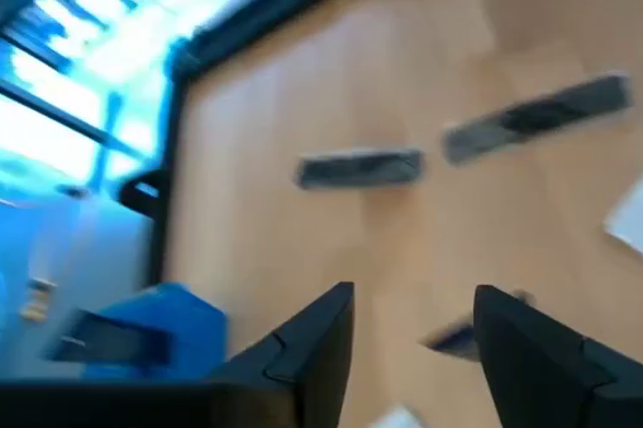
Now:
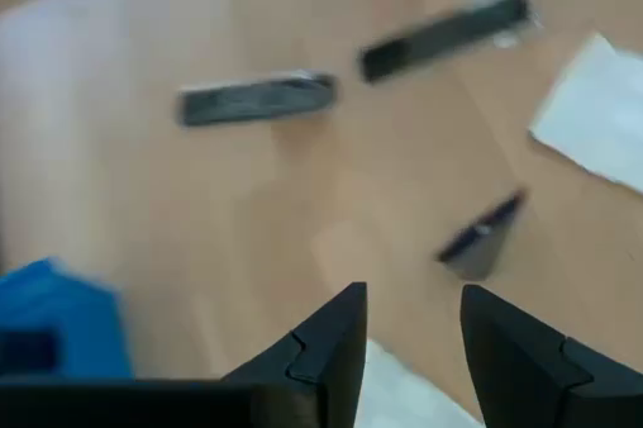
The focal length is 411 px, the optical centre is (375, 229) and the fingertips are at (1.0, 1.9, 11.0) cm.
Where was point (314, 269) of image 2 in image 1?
[371, 324]
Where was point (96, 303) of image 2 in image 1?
[207, 320]
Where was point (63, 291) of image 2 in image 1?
[187, 306]
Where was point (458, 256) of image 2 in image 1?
[459, 348]
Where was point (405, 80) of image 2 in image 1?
[488, 161]
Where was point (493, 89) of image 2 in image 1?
[572, 177]
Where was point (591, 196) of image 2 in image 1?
out of view
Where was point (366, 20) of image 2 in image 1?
[459, 101]
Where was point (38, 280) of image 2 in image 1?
[172, 295]
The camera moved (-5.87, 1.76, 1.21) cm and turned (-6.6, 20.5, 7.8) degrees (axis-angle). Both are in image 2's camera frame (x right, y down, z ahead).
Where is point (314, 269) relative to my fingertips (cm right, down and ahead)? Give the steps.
In image 1: (371, 324)
Lens distortion: small
With the camera's turn undone = (371, 324) rotated by (6.6, -20.5, -7.8) degrees = (230, 289)
Shift in x = 230 - 314 = -84 px
Pixels from centre = 230 - 375 = -145 px
Depth = (focal length * move right - pixels from centre * move ahead) / shift = (411 * (-5.87) - (-145) * 1.21) / (-84) = (-2412.57 - (-175.45)) / (-84) = -2237.12 / (-84) = 26.6 cm
Right of the camera = (x - centre x) * depth / focal length = (314 - 375) * 26.6 / 411 = -3.9 cm
Down from the camera = (y - centre y) * depth / focal length = (269 - 229) * 26.6 / 411 = 2.6 cm
Offset = (right, down, depth) - fingertips = (-3.9, 2.6, 26.6) - (1.0, 1.9, 11.0) = (-4.9, 0.7, 15.6) cm
Between the fingers? no
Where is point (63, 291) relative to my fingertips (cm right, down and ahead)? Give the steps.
In image 1: (187, 306)
Lens distortion: small
With the camera's turn undone = (187, 306) rotated by (6.6, -20.5, -7.8) degrees = (-15, 314)
Shift in x = -15 - 63 = -78 px
Pixels from centre = -15 - 375 = -390 px
Depth = (focal length * move right - pixels from centre * move ahead) / shift = (411 * (-5.87) - (-390) * 1.21) / (-78) = (-2412.57 - (-471.9)) / (-78) = -1940.67 / (-78) = 24.9 cm
Right of the camera ~ -19.2 cm
Down from the camera ~ 3.8 cm
Offset = (right, down, depth) - fingertips = (-19.2, 3.8, 24.9) - (1.0, 1.9, 11.0) = (-20.2, 1.9, 13.9) cm
Between the fingers? no
